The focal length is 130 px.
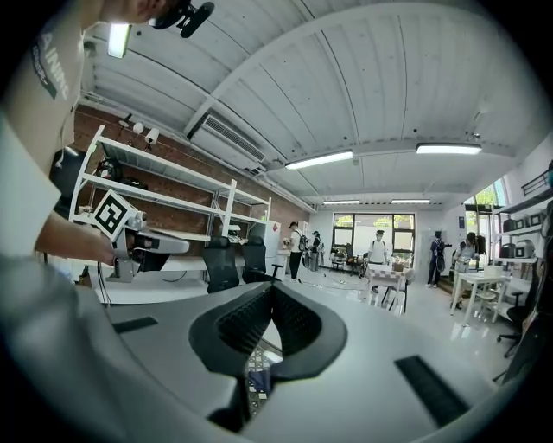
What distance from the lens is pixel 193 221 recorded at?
7.001 feet

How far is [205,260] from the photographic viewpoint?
1.459m

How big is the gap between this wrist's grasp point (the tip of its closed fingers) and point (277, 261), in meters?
3.349

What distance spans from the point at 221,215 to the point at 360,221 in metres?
4.989

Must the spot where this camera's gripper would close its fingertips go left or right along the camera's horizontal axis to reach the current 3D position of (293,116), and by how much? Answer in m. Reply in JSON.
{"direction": "right", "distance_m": 0.281}

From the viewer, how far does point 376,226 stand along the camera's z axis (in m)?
4.292

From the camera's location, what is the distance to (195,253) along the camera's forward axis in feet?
7.100

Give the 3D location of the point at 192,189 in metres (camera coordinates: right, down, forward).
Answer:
(-1.484, -0.559, 2.096)

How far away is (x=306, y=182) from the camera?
381.9 centimetres

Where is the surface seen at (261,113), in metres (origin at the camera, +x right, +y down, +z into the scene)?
(-0.200, -1.588, 1.634)

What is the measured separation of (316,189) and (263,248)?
2.834m

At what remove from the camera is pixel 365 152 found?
1799 millimetres

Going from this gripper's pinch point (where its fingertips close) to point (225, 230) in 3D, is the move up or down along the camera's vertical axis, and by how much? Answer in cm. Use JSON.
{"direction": "down", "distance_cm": 11.1}

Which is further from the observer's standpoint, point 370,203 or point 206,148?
point 370,203

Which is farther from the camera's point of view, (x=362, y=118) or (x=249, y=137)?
(x=249, y=137)

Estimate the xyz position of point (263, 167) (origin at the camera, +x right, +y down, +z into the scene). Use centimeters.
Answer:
(-27.0, -122.2, 290.2)

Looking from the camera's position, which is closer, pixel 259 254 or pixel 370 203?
pixel 259 254

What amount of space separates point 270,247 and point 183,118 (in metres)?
3.122

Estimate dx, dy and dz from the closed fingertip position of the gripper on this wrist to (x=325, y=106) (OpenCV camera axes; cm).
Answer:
(68.3, -156.9, 125.6)

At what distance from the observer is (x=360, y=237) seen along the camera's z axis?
4597mm

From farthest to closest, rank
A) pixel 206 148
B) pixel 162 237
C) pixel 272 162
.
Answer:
pixel 272 162 → pixel 206 148 → pixel 162 237

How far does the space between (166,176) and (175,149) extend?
1.810 feet

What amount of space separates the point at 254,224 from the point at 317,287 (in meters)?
2.210

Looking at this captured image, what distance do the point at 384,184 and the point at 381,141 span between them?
1.814 meters

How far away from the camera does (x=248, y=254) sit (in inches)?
85.45

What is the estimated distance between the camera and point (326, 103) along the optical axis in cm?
130.6

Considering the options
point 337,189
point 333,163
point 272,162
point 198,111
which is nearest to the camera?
point 198,111
